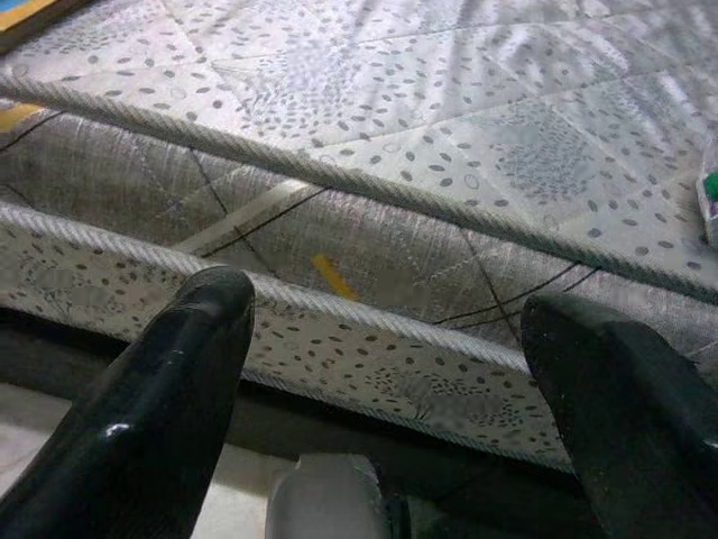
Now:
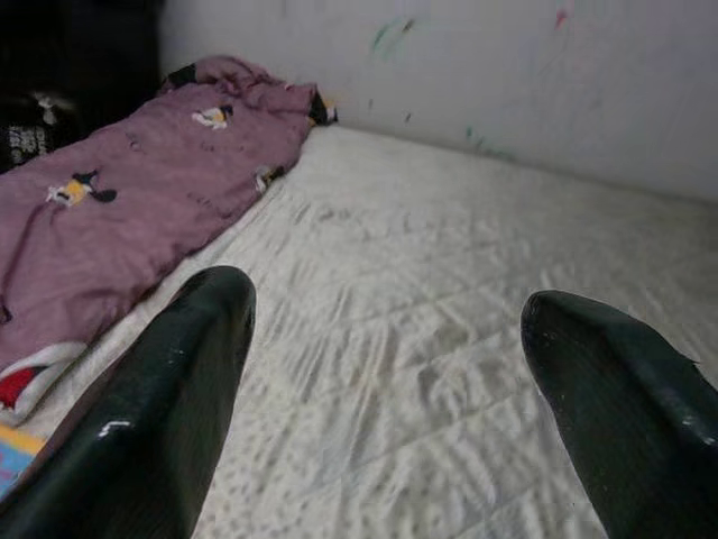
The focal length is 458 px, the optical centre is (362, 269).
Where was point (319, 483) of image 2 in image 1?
[426, 31]
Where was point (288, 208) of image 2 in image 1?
out of view
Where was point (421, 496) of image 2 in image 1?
[544, 56]
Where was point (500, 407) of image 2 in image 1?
[620, 18]
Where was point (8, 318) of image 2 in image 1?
out of view
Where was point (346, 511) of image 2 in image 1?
[462, 52]
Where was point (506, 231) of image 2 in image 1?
out of view
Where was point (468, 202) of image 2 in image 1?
out of view
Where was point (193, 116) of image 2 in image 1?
out of view
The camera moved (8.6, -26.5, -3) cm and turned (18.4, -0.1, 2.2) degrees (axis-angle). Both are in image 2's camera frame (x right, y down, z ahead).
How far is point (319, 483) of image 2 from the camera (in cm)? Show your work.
In image 1: (426, 31)
Lens distortion: small
Without the rotation = (426, 31) rotated by (-18.4, 0.1, -2.2) degrees = (415, 194)
Disparity in y = 194 - 483 = -289 px
Pixels from centre = 194 - 269 = -75 px
Depth = (focal length * move down - pixels from centre * move ahead) / disparity = (458 * (-26.5) - (-75) * (-3)) / (-289) = (-12137 - 225) / (-289) = -12362 / (-289) = 42.8 cm
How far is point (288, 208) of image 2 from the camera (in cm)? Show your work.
In image 1: out of view, so can't triangulate
Estimated depth ~ 86.2 cm
